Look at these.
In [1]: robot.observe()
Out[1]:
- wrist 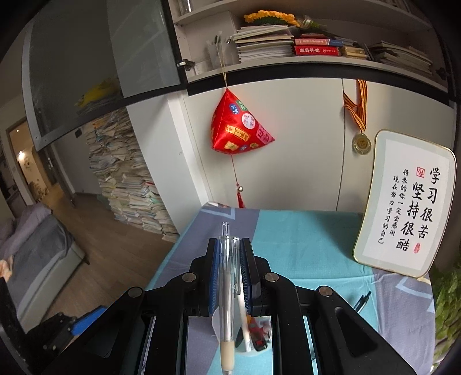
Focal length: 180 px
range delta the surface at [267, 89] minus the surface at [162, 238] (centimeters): -75.1
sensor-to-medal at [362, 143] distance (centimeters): 40.6
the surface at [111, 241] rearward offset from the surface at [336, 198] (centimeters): 69.0
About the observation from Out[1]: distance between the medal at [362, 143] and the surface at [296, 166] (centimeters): 23.8
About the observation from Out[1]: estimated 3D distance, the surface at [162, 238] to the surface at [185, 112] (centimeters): 91.7
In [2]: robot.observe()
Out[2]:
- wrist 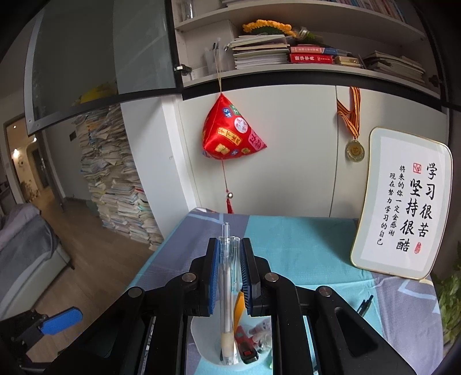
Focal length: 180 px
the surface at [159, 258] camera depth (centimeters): 33.0
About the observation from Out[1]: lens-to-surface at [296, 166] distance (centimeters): 55.4
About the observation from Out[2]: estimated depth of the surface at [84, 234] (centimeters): 132.6
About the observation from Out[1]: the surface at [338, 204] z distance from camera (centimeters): 57.2
